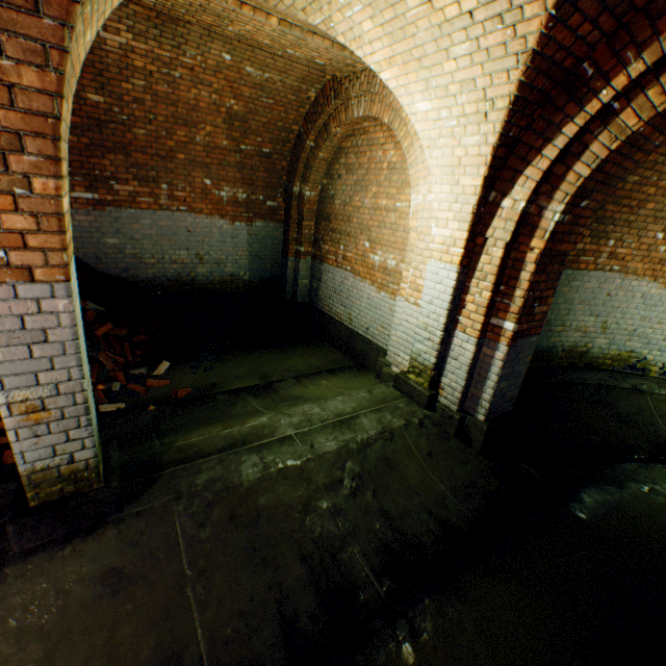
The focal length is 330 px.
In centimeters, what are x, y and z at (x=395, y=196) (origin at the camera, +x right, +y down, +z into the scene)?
(100, -217, 529)

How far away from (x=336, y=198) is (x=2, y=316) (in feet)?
18.9

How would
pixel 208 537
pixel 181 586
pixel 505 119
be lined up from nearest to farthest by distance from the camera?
pixel 181 586 → pixel 208 537 → pixel 505 119

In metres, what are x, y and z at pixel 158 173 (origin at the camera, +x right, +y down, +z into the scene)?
(-3.16, -2.89, 6.03)

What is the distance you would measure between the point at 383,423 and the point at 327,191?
4.95 m

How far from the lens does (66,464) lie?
2.31 m

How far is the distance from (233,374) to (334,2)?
4876 millimetres

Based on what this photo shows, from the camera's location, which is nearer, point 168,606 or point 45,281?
point 45,281

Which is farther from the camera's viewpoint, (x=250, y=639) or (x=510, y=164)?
(x=510, y=164)

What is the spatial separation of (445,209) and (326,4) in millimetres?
2331

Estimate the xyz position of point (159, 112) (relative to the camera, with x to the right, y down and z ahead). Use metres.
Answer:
(-2.84, -3.60, 5.45)

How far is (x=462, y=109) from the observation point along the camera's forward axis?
3180 millimetres

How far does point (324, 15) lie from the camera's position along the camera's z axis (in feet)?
11.2

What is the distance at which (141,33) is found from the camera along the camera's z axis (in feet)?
14.4

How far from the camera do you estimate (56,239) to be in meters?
1.82

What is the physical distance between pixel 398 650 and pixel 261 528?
130 centimetres

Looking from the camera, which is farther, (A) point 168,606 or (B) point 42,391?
(A) point 168,606

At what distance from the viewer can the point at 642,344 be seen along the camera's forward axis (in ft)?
18.5

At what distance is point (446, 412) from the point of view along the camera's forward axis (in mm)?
4250

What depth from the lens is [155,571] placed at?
93.9 inches

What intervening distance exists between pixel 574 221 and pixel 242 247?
607 cm

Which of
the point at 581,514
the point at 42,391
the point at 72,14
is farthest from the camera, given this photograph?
the point at 581,514

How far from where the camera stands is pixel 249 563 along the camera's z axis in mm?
2594
